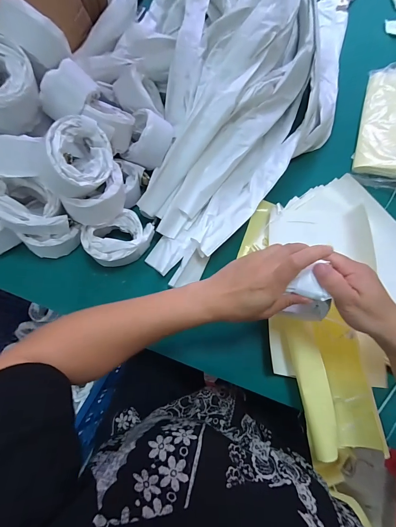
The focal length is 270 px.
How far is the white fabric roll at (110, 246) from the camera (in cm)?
44.6
